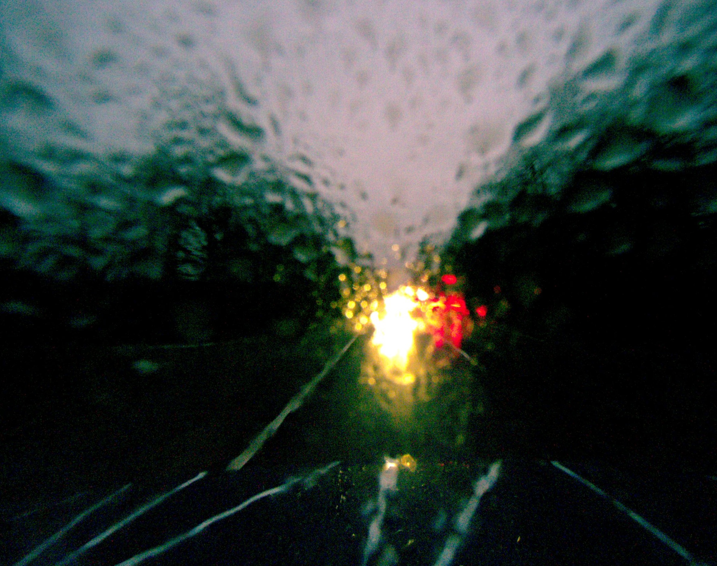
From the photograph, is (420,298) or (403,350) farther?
(420,298)

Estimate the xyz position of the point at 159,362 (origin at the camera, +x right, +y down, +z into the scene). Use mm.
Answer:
(-6796, 2790, 11669)

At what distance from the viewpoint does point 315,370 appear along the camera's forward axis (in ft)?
25.5

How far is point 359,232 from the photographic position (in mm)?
56353

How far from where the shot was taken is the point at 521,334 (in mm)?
12692

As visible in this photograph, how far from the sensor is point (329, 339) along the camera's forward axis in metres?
13.7

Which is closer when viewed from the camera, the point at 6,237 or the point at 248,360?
the point at 248,360

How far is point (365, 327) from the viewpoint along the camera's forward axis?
18.1 meters

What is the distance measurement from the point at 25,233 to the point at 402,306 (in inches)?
1644

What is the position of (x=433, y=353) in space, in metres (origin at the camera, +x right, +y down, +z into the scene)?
(2.22, 2.05, 8.95)

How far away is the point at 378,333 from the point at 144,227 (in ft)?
46.5

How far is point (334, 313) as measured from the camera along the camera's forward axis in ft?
146

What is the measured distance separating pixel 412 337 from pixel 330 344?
3.32m

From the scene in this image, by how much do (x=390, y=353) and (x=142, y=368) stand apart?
25.8 ft

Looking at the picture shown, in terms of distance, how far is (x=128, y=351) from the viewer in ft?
56.8

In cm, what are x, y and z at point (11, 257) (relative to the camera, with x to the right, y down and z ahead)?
(-3282, -231, 3444)

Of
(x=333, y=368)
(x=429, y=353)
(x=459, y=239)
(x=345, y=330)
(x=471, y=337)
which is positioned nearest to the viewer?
(x=333, y=368)

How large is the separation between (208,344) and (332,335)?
6.45m

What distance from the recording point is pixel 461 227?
54.7 m

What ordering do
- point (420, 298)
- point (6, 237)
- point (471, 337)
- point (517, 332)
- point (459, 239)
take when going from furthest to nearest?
point (459, 239)
point (420, 298)
point (6, 237)
point (517, 332)
point (471, 337)

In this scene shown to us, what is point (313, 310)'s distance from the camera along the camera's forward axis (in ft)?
111

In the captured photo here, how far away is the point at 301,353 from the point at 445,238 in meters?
73.3

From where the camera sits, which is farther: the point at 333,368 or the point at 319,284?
the point at 319,284
